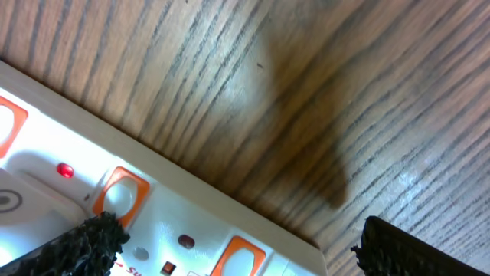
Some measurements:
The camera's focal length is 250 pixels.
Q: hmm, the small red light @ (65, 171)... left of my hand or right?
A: left
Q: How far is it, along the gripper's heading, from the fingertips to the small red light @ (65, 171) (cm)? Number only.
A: 0.8
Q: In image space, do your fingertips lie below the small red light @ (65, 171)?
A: yes
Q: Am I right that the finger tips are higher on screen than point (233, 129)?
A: no
